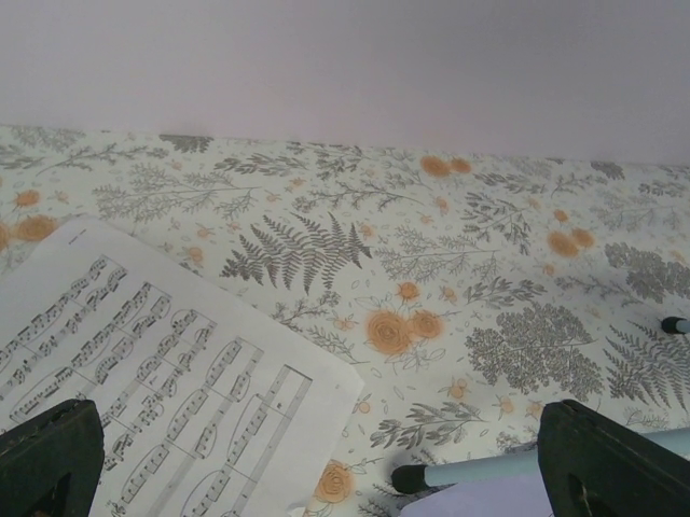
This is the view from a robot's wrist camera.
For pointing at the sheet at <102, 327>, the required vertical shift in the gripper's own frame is down.
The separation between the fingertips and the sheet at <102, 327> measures 32.5 cm.
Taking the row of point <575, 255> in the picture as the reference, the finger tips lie below it.
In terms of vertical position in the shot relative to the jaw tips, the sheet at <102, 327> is further up.
